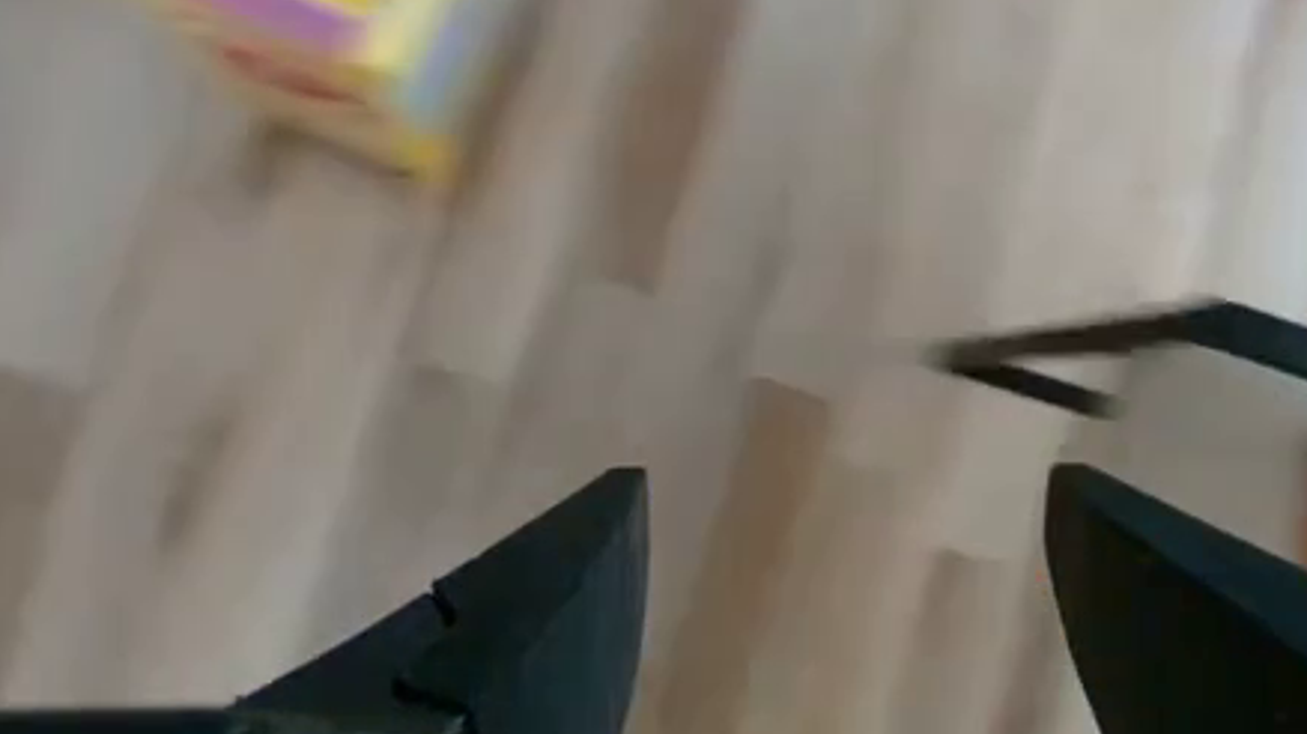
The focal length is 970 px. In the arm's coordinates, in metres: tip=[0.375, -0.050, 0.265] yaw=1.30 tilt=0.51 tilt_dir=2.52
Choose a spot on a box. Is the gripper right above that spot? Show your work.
Box: at (326, 10)
Going straight down, the gripper lands at: (661, 462)
Gap right in the picture: about -0.097 m
Gap up in the picture: about 0.115 m
Picture right, in the arm's axes = (cos(yaw), sin(yaw)) = (cos(1.30), sin(1.30)) = (0.267, 0.964)
Picture up, in the arm's axes = (-sin(yaw), cos(yaw)) = (-0.964, 0.267)
Move = gap right * picture right + gap up * picture up = -0.097 * (0.267, 0.964) + 0.115 * (-0.964, 0.267) = (-0.137, -0.063) m
Goal = tip + move = (0.375, -0.050) + (-0.137, -0.063) = (0.238, -0.113) m
Length of the move = sqrt((-0.137)^2 + (-0.063)^2) = 0.151 m
Lined up (within 0.02 m)? 0.151 >= 0.02, so no
